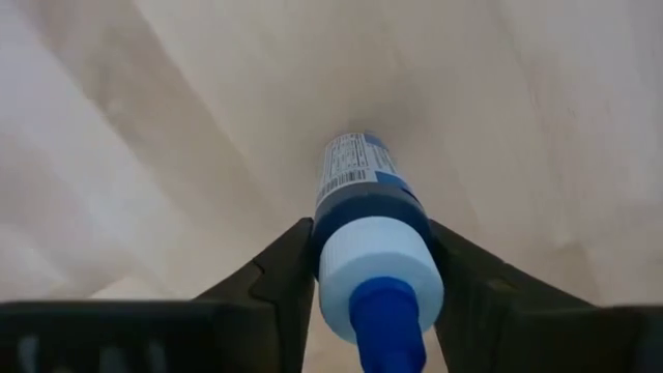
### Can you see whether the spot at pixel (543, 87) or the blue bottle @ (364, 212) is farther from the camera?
The spot at pixel (543, 87).

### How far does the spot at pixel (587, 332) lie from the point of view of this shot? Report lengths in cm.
About 4 centimeters.

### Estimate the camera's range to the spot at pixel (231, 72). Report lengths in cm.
About 15 centimeters.

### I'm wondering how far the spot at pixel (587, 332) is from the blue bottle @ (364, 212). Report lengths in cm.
About 5 centimeters.

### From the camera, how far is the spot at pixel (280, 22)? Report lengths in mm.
About 145 millimeters.

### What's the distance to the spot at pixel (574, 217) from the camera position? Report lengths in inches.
About 7 inches.

